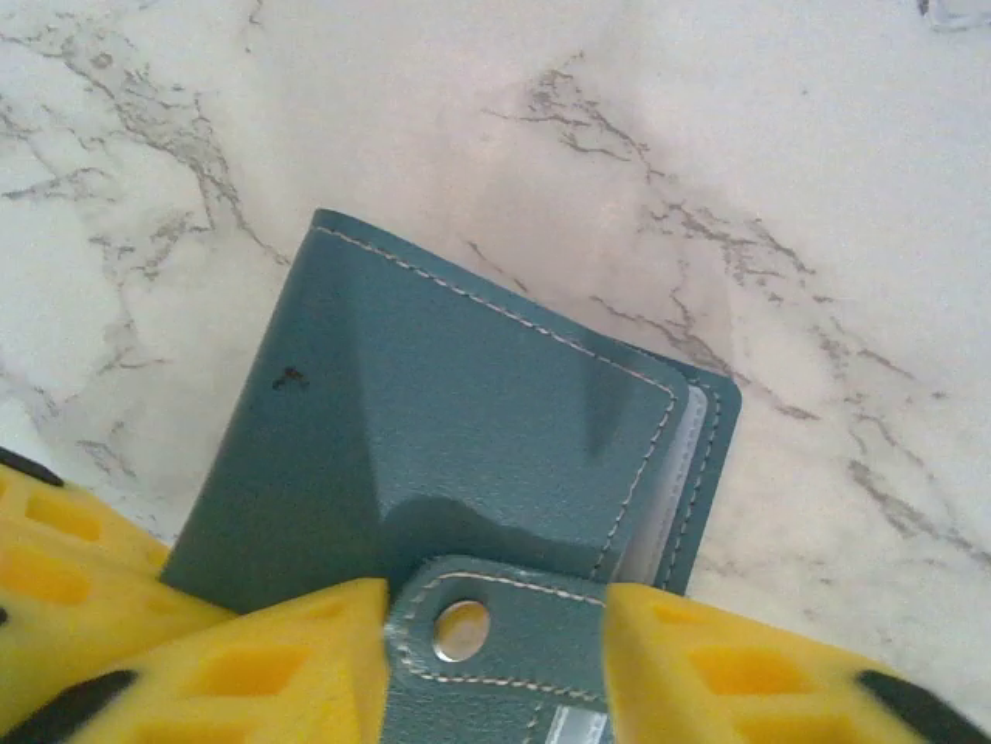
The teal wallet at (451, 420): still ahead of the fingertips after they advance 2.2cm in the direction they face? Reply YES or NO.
NO
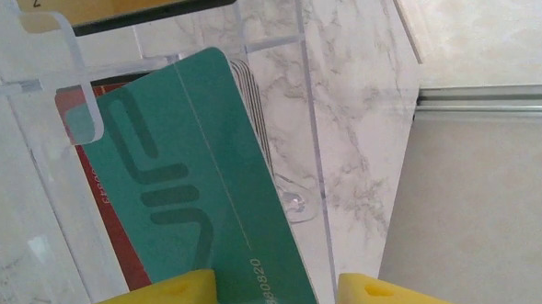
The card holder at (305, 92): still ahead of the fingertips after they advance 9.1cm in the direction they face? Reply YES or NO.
YES
